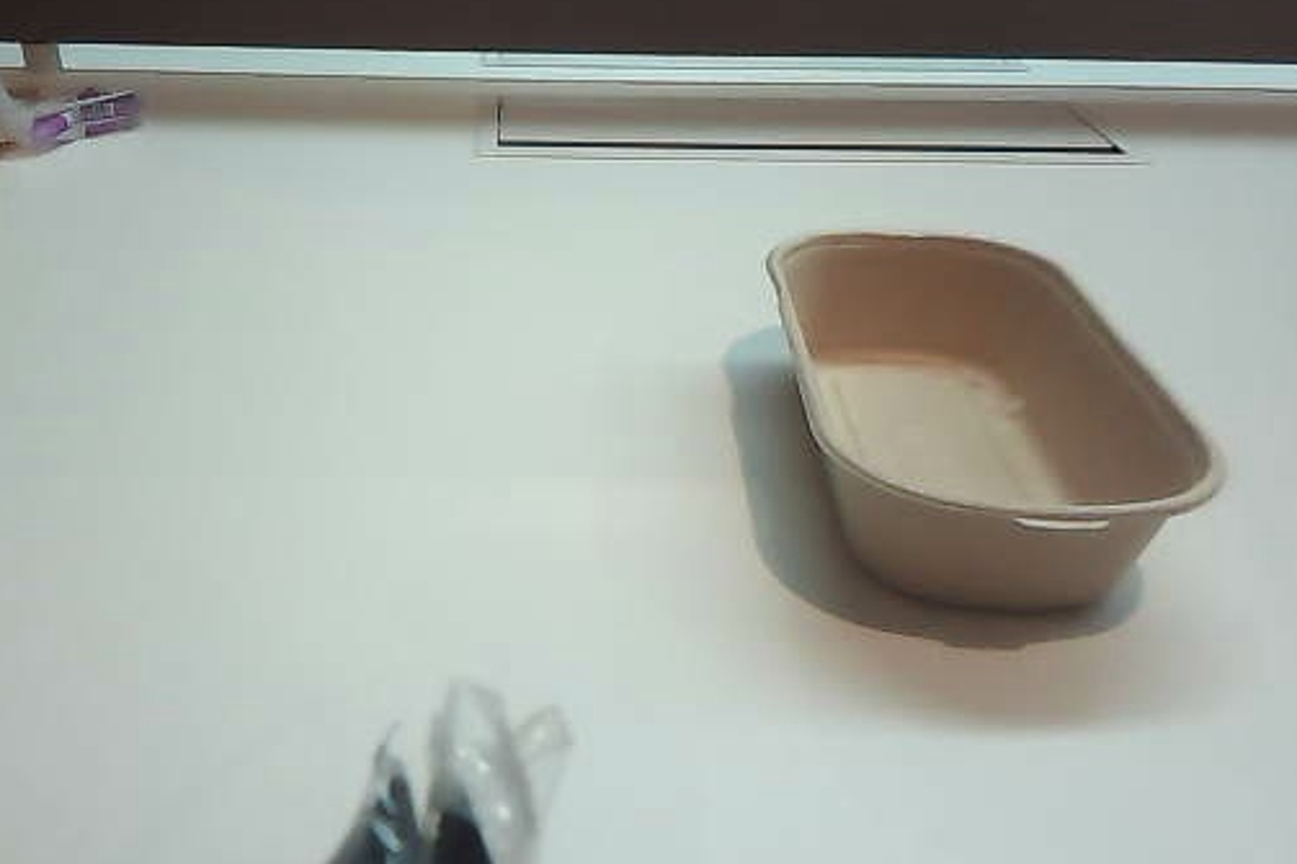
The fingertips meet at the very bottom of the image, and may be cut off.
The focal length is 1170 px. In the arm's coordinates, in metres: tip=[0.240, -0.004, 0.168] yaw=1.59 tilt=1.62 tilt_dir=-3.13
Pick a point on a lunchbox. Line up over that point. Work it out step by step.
Lunchbox: pixel (988, 413)
Going straight down, the gripper lands: below the image
Gap right in the image: about 0.180 m
Gap up in the image: about 0.323 m
Image right, in the arm's axes = (cos(yaw), sin(yaw)) = (cos(1.59), sin(1.59)) = (-0.019, 1.000)
Image up, in the arm's axes = (-sin(yaw), cos(yaw)) = (-1.000, -0.019)
Move = gap right * image right + gap up * image up = 0.180 * (-0.019, 1.000) + 0.323 * (-1.000, -0.019) = (-0.326, 0.174) m
Goal = tip + move = (0.240, -0.004) + (-0.326, 0.174) = (-0.086, 0.170) m
Distance to move = sqrt((-0.326)^2 + 0.174^2) = 0.370 m
Already lined up (within 0.02 m)? 0.370 >= 0.02, so no
